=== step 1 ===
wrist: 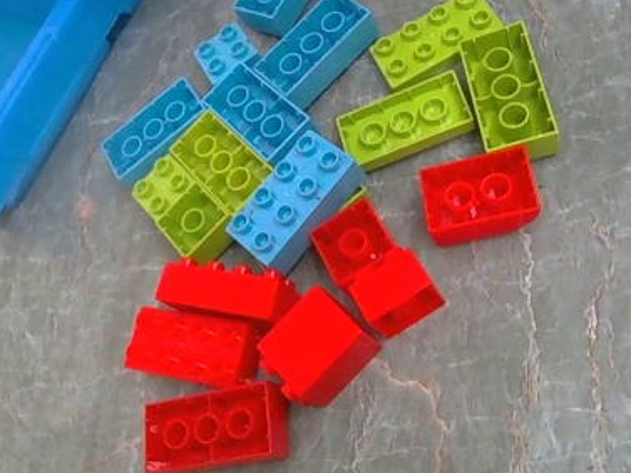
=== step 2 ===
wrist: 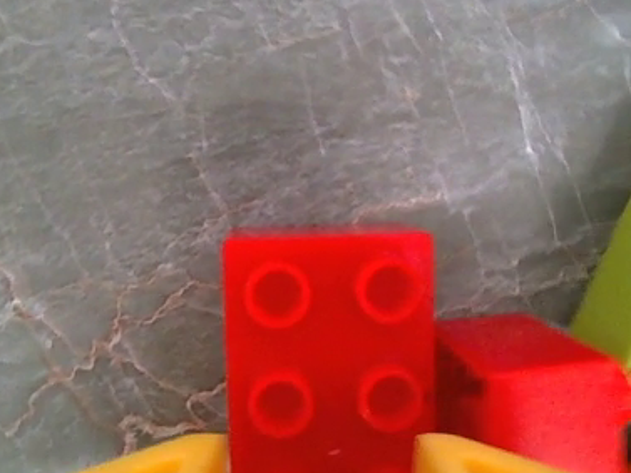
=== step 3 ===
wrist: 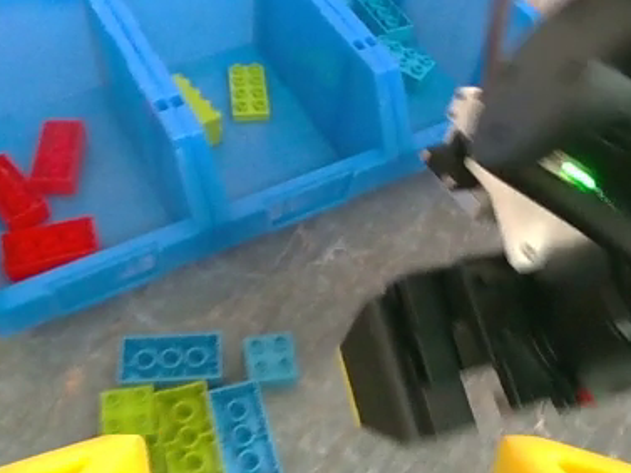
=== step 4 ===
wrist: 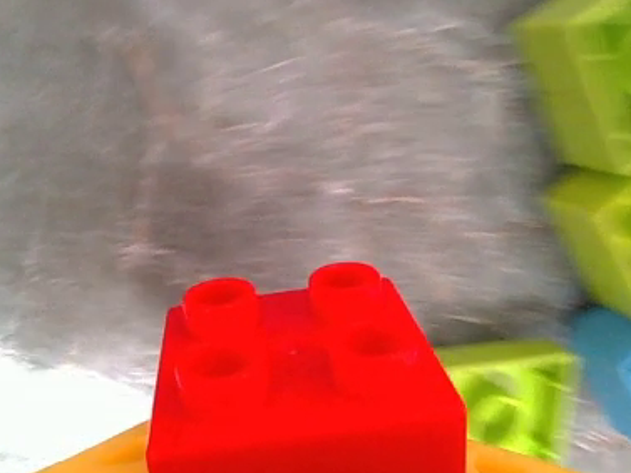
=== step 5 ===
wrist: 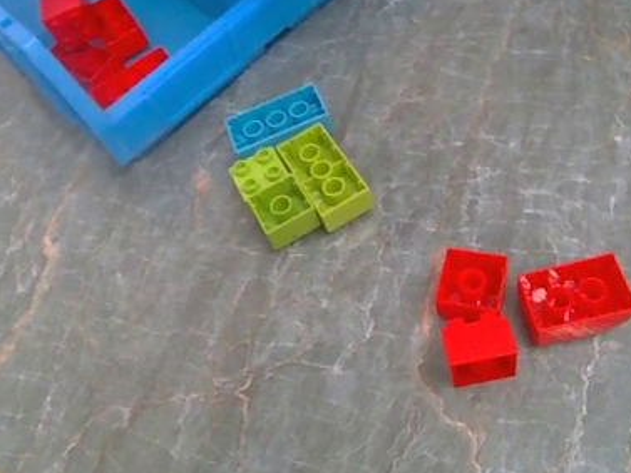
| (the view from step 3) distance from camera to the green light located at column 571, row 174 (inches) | 6 |
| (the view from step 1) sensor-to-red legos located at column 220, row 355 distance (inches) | 12 |
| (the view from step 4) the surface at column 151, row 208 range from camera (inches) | 5 |
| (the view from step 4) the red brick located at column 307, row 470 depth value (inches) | 2 |
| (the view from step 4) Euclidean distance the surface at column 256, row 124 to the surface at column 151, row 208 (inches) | 1 |
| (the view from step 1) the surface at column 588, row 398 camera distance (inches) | 10 |
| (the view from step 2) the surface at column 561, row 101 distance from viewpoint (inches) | 5 |
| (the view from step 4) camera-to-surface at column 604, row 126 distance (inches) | 5 |
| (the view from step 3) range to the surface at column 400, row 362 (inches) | 10 |
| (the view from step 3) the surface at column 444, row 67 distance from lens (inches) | 25 |
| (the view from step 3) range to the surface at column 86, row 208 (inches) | 20 |
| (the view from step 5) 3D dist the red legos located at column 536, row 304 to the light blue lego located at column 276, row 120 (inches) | 8 |
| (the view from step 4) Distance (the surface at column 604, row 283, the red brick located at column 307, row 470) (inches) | 4 |
